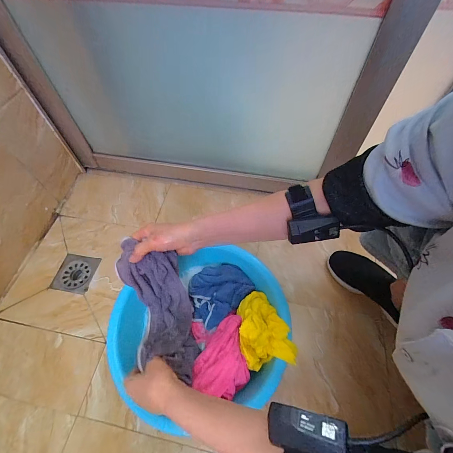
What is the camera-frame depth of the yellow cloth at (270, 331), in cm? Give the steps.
Edge pixels: (262, 292), (288, 363)
Actual size across the line of sight ~ 14.6 cm
Size in the image = sqrt((288 - 262)**2 + (363 - 292)**2) = 76 px
Focal length ~ 250 px
Depth = focal length * actual size / size in the image = 250 * 14.6 / 76 = 48.0 cm
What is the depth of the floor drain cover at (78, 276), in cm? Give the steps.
Edge pixels: (49, 287), (100, 259)
Actual size across the line of sight ~ 15.3 cm
Size in the image = sqrt((100 - 49)**2 + (287 - 259)**2) = 58 px
Depth = focal length * actual size / size in the image = 250 * 15.3 / 58 = 65.9 cm
